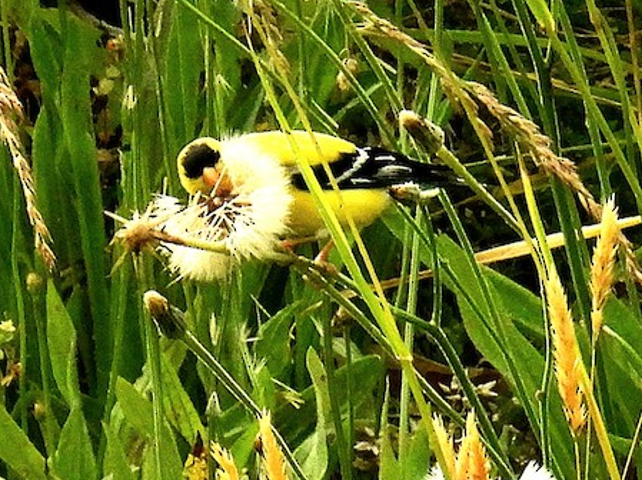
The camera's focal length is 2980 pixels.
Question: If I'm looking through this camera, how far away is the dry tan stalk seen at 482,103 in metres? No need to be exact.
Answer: around 1.1 m

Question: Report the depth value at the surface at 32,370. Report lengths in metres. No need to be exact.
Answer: around 1.6 m

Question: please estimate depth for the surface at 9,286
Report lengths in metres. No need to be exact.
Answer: around 1.6 m

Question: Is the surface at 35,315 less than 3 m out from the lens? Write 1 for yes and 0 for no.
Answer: 1

